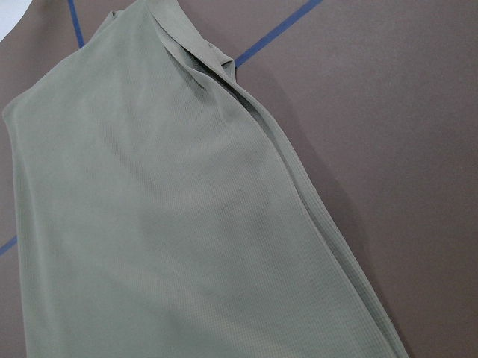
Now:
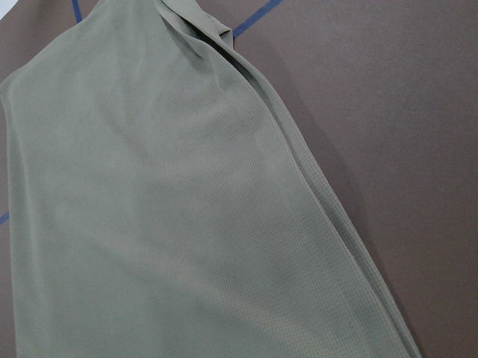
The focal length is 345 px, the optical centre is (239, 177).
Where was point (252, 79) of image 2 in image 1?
[254, 112]
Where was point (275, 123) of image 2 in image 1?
[278, 156]
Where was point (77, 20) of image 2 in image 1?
[79, 45]
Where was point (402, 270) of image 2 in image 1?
[407, 308]
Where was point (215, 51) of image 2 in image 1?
[217, 83]
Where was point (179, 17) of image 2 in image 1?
[180, 47]
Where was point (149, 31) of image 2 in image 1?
[151, 59]
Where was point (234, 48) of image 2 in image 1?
[236, 80]
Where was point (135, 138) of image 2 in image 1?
[140, 167]
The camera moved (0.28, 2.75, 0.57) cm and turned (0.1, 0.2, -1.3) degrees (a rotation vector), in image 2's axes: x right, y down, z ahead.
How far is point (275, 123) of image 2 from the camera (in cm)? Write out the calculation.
In image 1: (278, 156)
Lens distortion: small
Corrected for the turn = (278, 156) rotated by (-0.1, -0.2, 1.3) degrees = (277, 157)
Parallax in y = 157 - 123 = 34 px
Pixels from centre = 157 - 177 = -20 px
Depth = (focal length * move down - pixels from centre * move ahead) / parallax = (345 * 2.75 - (-20) * 0.57) / 34 = (948.75 - (-11.4)) / 34 = 960.15 / 34 = 28.2 cm
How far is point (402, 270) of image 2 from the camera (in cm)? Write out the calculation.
In image 1: (407, 308)
Lens distortion: small
Corrected for the turn = (407, 308) rotated by (-0.1, -0.2, 1.3) degrees = (403, 312)
Parallax in y = 312 - 270 = 42 px
Pixels from centre = 312 - 177 = 135 px
Depth = (focal length * move down - pixels from centre * move ahead) / parallax = (345 * 2.75 - 135 * 0.57) / 42 = (948.75 - 76.95) / 42 = 871.8 / 42 = 20.8 cm
